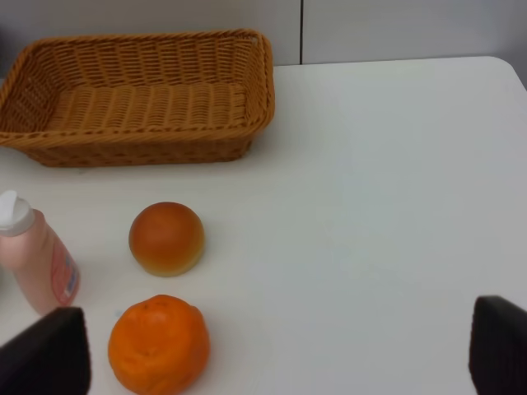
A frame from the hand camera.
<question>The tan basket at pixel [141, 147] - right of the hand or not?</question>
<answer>No</answer>
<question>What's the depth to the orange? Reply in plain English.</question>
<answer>That's 34.4 cm.</answer>
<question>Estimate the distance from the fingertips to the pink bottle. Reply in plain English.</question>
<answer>Approximately 31.3 cm.</answer>
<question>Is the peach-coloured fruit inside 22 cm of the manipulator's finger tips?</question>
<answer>No</answer>
